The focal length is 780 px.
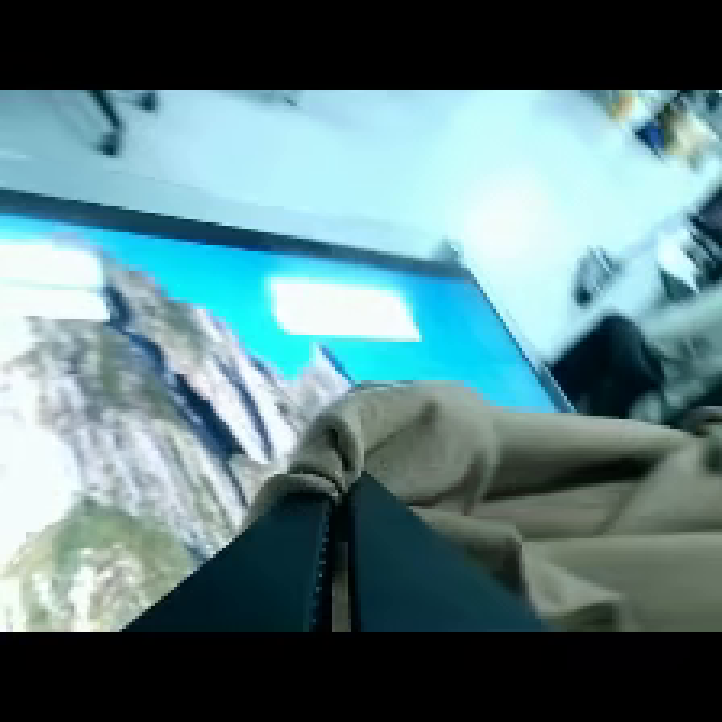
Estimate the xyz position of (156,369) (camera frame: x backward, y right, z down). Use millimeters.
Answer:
(-840, -195, -5)

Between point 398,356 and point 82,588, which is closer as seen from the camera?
point 82,588

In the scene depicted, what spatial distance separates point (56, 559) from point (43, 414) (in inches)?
5.92

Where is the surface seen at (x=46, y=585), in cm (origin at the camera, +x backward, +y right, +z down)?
(-62.4, -23.3, 17.1)

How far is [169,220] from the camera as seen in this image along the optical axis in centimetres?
103.2

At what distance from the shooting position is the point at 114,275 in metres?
0.903

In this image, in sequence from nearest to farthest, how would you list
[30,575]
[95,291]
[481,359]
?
[30,575] → [95,291] → [481,359]

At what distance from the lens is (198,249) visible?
102.8 centimetres

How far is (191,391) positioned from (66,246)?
0.231m

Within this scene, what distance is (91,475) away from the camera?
0.708 metres

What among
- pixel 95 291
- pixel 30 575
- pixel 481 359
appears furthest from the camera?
pixel 481 359

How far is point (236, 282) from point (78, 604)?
513 mm

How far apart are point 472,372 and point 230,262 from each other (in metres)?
0.422

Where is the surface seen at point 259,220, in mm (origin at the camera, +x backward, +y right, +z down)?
(-1151, -114, -227)

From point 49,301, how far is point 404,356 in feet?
1.691

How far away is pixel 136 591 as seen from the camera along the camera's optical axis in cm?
65.5

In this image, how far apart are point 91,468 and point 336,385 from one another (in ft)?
1.227

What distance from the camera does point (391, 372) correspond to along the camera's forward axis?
1.094 metres

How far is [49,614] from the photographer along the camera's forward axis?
61.1 cm

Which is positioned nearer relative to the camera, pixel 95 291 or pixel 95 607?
pixel 95 607

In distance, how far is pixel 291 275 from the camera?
3.644ft

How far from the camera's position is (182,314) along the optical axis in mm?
920

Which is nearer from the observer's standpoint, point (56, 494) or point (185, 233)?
point (56, 494)
